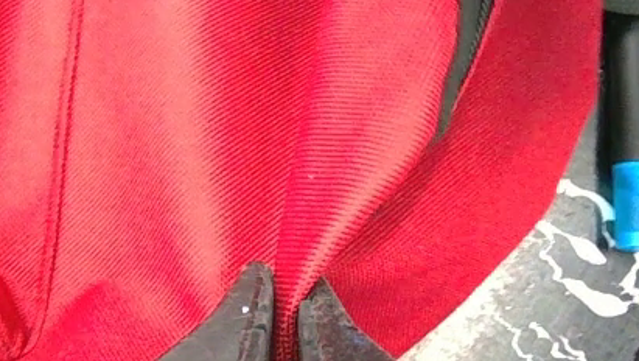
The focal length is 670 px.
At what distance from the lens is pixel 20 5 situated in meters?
0.188

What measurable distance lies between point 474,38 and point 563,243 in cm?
14.8

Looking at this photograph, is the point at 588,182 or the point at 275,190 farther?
the point at 588,182

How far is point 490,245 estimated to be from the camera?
0.184 meters

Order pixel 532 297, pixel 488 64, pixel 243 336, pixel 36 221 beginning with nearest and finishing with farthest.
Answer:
pixel 243 336
pixel 488 64
pixel 36 221
pixel 532 297

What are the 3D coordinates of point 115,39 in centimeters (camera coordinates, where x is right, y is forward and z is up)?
(-5.6, 18.5, 3.9)

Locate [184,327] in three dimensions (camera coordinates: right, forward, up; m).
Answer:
(-0.034, 0.168, -0.037)

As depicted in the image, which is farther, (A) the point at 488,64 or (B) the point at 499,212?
(B) the point at 499,212

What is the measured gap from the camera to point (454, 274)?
17.7 centimetres

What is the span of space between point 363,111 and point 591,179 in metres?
0.167

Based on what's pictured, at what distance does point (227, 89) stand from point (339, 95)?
0.047 meters

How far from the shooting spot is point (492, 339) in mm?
254

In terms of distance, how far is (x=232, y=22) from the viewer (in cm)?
17.9

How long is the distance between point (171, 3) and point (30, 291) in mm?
87

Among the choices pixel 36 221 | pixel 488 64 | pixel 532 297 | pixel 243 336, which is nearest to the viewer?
pixel 243 336

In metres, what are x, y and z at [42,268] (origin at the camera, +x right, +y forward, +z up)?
(-0.076, 0.180, -0.024)

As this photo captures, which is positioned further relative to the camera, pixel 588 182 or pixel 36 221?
pixel 588 182

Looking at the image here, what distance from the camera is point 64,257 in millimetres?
180

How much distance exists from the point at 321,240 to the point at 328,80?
0.116 feet

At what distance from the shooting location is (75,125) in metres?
0.185

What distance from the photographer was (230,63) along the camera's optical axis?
17.8 centimetres

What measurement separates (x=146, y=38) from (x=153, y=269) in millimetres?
62

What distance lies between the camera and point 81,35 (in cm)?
18.8
